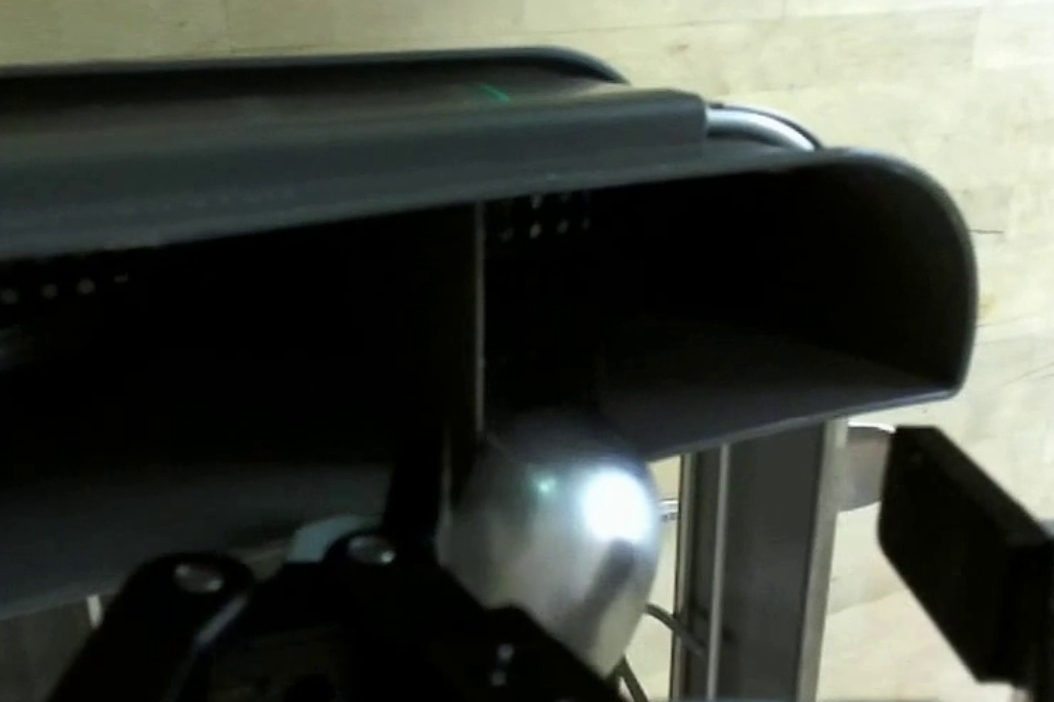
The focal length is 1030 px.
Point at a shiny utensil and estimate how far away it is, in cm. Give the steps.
Pixel: (555, 534)
Edges: (473, 472), (653, 578)
Apparent span = sqrt((653 - 473)^2 + (578 - 472)^2) = 209 px
Real span: about 3.5 cm
Depth = focal length * real span / apparent span = 1030 * 3.5 / 209 = 17.2 cm
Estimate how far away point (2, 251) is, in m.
0.126
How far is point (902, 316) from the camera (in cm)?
21.1
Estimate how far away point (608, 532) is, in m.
0.167
